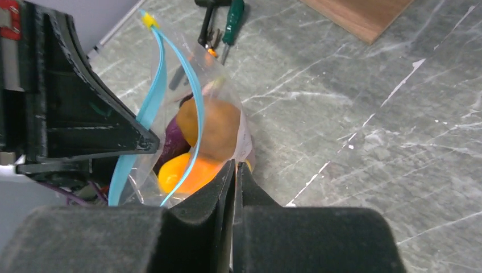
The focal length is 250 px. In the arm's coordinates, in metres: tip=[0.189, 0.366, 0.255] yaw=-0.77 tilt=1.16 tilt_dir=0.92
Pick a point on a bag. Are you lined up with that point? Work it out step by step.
Bag: pixel (190, 110)
Where the gripper would land, going straight down: (284, 190)
Error right in the image ~ -0.089 m
Error up in the image ~ 0.084 m
Image right, in the arm's axes = (cos(yaw), sin(yaw)) = (cos(-0.77), sin(-0.77)) = (0.718, -0.696)
Image up, in the arm's axes = (-sin(yaw), cos(yaw)) = (0.696, 0.718)
Move = error right * image right + error up * image up = -0.089 * (0.718, -0.696) + 0.084 * (0.696, 0.718) = (-0.005, 0.122) m
Goal = tip + move = (0.189, 0.366) + (-0.005, 0.122) = (0.184, 0.488) m
Distance to move = sqrt((-0.005)**2 + 0.122**2) = 0.122 m
Lined up (within 0.02 m)? 0.122 >= 0.02, so no
